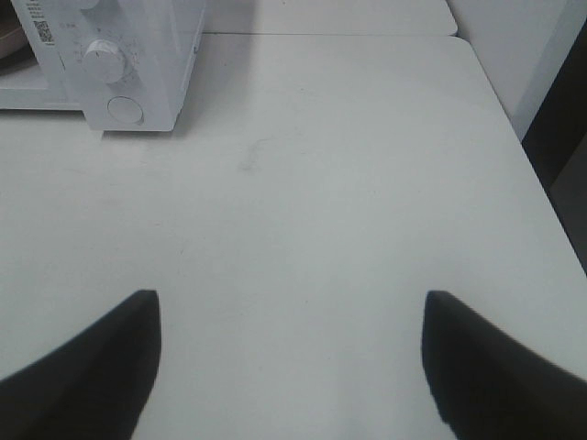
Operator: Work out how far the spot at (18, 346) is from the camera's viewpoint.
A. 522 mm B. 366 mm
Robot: B
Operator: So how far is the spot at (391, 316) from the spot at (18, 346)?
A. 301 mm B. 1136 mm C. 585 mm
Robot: A
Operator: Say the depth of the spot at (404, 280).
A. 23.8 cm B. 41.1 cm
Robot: B
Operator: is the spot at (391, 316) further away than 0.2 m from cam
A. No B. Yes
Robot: B
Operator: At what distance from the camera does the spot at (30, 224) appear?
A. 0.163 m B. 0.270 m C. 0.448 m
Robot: C
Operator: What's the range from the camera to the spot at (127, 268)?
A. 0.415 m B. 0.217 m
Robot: A
